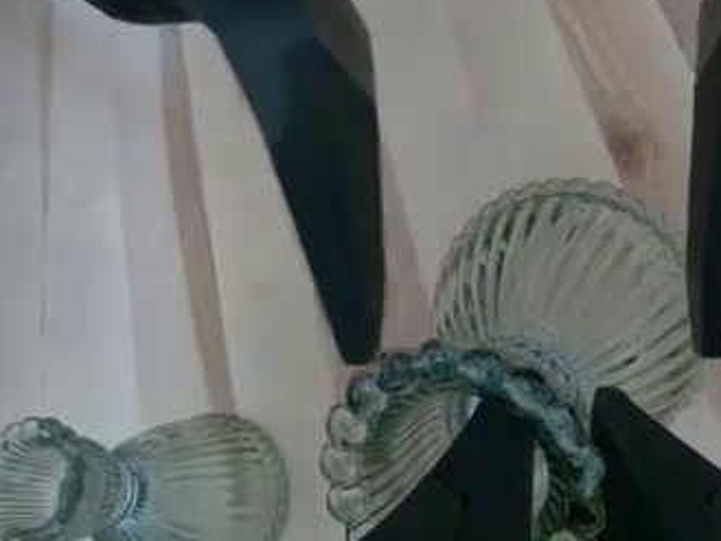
The z-distance from the camera to the spot at (456,312) is 4.8 in.
The spot at (564,123) and the spot at (281,136) sit about 7.9 in from each other.
Of the two, the spot at (307,132) and the spot at (564,123), the farther is the spot at (564,123).
The depth at the spot at (305,71) is 4.4 in.
A straight line from the spot at (305,71) to the spot at (463,75) would be 8.5 in long.
